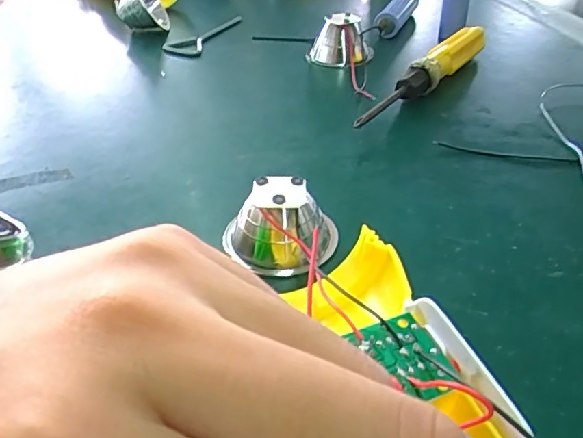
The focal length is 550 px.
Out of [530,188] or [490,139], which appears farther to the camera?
[490,139]

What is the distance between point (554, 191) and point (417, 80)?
10.1 centimetres

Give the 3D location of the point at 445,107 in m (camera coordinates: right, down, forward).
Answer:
(0.086, -0.063, 0.306)

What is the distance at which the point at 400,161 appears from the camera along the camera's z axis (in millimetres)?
262

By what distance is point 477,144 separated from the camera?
0.897 ft

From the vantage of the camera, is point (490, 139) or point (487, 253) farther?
point (490, 139)

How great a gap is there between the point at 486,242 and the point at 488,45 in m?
0.212

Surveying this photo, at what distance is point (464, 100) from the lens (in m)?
0.313

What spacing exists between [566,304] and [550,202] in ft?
0.200

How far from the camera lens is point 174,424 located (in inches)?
2.70

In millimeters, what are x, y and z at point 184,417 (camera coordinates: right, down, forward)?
(-13, 25, 69)

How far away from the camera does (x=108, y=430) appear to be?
0.207ft

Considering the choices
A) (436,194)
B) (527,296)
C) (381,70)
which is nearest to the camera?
(527,296)

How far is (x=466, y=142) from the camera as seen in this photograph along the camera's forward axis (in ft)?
0.905

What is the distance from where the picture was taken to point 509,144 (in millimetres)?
272

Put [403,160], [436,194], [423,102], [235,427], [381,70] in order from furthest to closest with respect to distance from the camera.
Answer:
[381,70] > [423,102] > [403,160] > [436,194] > [235,427]

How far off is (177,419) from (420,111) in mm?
263

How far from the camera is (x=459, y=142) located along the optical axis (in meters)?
0.275

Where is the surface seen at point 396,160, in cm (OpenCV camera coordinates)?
(5.0, -2.8, 26.2)

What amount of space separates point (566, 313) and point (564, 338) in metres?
0.012

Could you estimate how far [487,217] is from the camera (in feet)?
0.741

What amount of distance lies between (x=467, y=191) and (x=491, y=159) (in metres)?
0.032

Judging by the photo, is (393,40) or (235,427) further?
(393,40)
